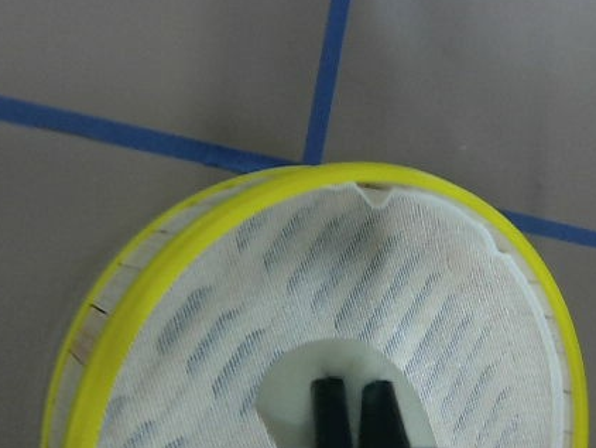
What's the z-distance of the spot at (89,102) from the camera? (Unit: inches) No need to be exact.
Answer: 10
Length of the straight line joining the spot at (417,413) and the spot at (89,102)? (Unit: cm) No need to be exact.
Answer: 18
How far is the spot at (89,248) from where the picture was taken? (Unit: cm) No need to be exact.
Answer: 26
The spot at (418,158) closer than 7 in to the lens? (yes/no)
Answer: no
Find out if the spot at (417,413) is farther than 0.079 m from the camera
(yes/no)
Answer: yes
